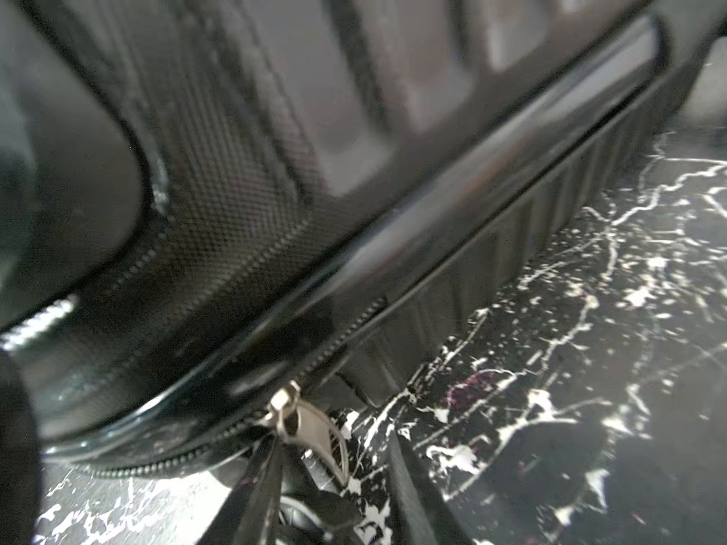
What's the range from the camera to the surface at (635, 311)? ~0.15 metres
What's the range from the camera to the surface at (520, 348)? ~0.16 metres
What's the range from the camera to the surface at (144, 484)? ~0.17 metres
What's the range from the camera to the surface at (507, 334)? ~0.16 metres
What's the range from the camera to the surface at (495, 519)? ~0.12 metres
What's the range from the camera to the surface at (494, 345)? ~0.16 metres
